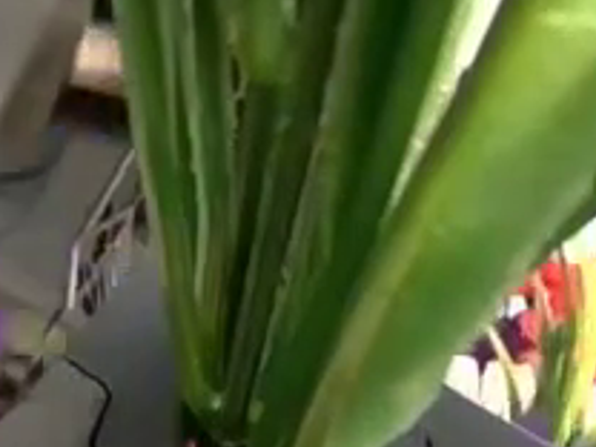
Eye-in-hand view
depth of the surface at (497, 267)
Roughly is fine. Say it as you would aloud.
seven centimetres
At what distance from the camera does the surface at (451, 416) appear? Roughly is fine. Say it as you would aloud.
seven centimetres
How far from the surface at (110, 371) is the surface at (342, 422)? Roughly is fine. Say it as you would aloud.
two centimetres
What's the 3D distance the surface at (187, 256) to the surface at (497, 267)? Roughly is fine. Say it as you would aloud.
two centimetres
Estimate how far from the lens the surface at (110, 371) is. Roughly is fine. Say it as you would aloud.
seven centimetres
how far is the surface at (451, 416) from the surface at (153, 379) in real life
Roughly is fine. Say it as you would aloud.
two centimetres
